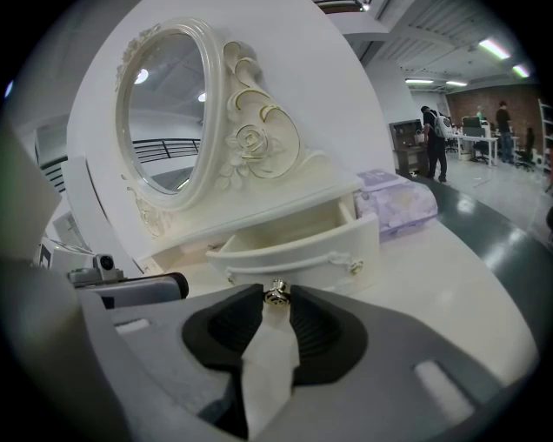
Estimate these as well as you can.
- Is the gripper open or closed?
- Nearly closed
- Camera distance of pixel column 232, row 167 in cm?
- 26.3 cm
- How far does the camera sit from the drawer near column 298, row 251 in cm?
- 10.5 cm
- Please determine whether pixel column 396, row 258 is closer to the camera than pixel column 323, row 112. True or false?
- true
- How far does pixel column 255, row 167 lie from the point of view of this shot in cm?
- 25.0 cm
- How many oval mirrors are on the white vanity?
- There is one oval mirror.
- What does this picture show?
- A gripper is in front of an ornate white vanity with an oval mirror and an open drawer, with a purple patterned package beside it and people in a workspace in the background.
